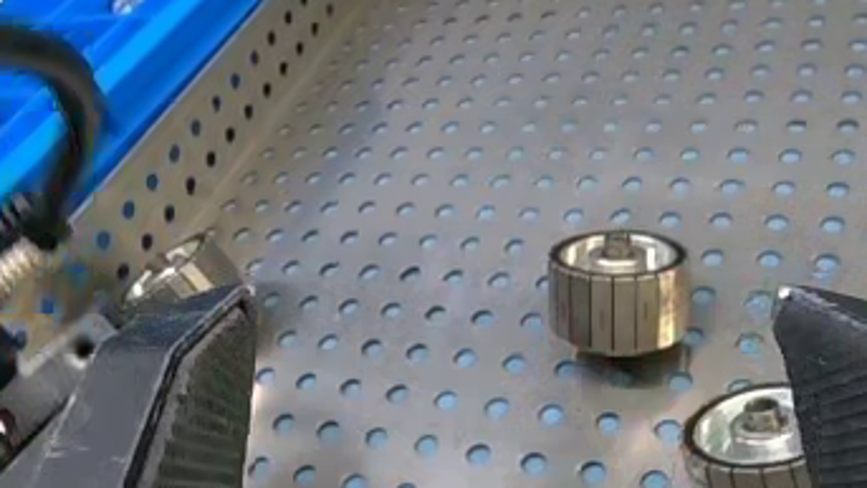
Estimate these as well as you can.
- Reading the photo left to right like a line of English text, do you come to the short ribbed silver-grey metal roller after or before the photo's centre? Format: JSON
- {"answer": "after"}
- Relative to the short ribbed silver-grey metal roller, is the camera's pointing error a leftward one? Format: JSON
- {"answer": "yes"}
